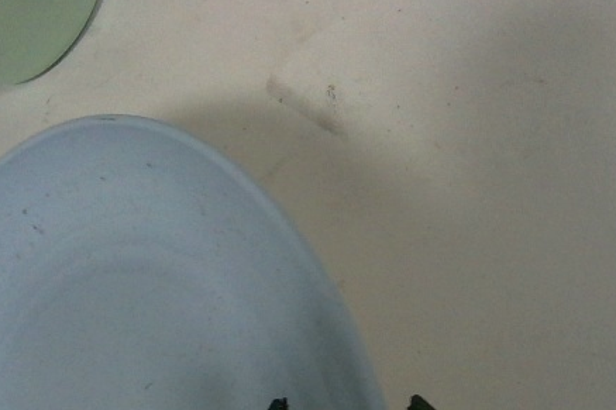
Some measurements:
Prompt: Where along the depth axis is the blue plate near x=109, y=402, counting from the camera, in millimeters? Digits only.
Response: 156

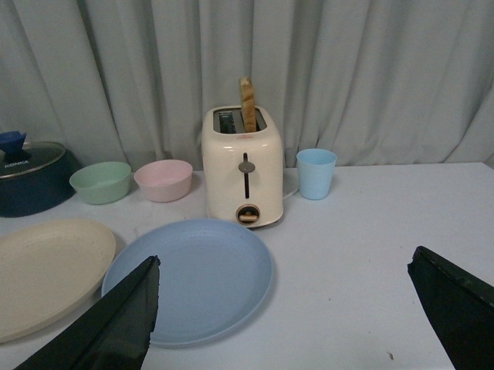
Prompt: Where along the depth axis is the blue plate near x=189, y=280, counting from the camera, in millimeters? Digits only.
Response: 436

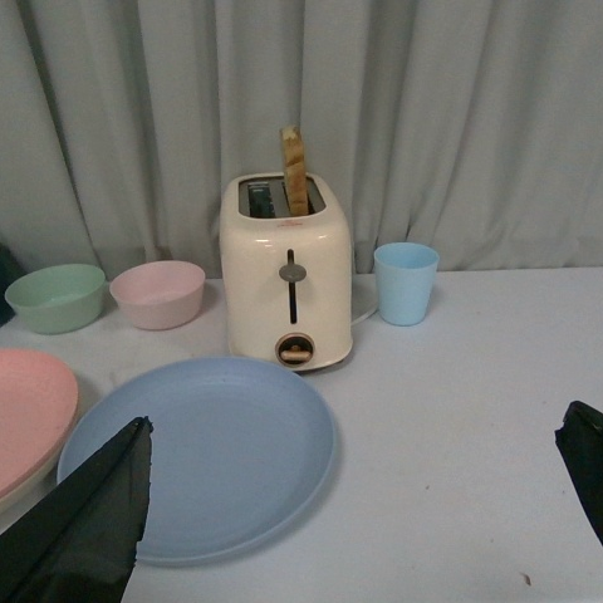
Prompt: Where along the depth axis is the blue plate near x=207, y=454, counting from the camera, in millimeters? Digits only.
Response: 438

